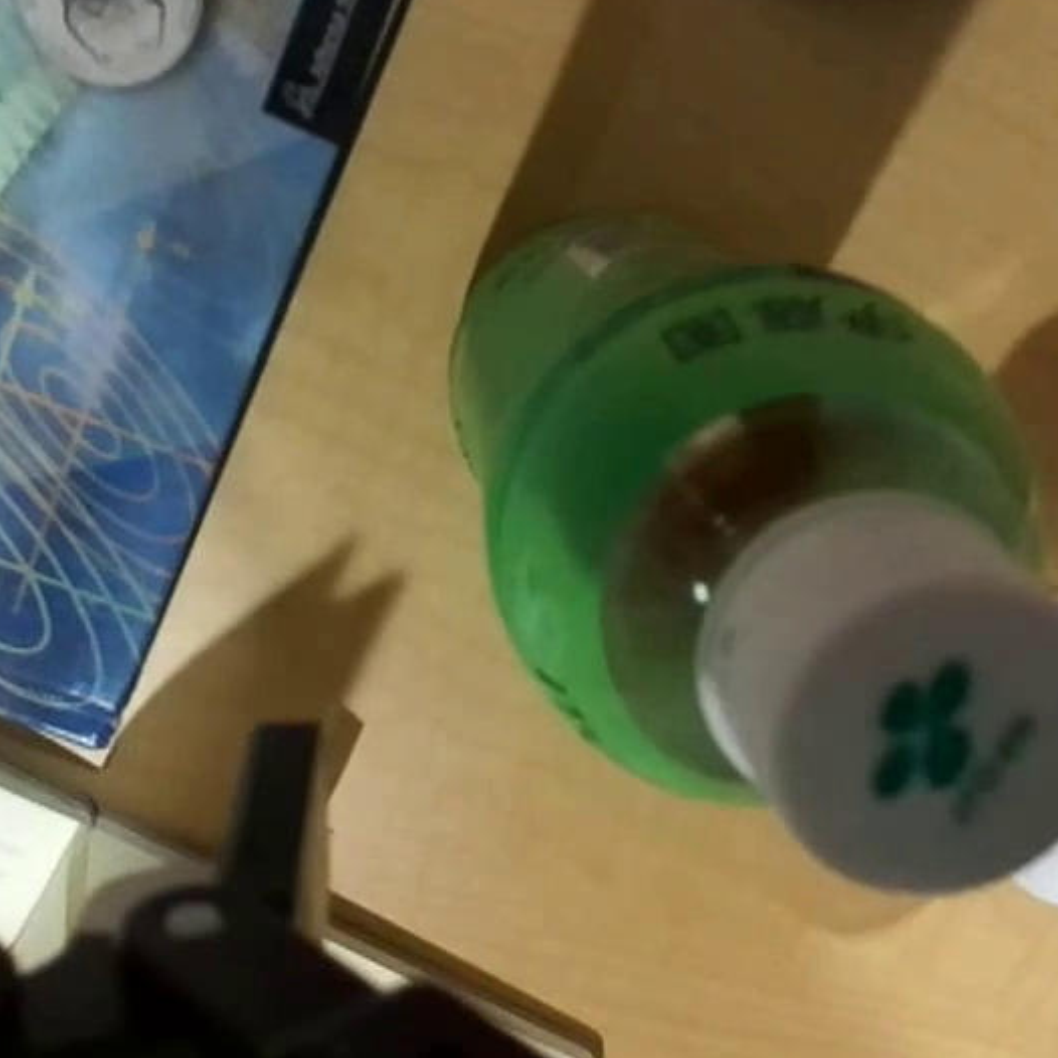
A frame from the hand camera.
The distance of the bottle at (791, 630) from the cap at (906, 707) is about 0.4 inches.
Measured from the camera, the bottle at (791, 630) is 4.9 inches away.
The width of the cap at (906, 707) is 1.5 inches.
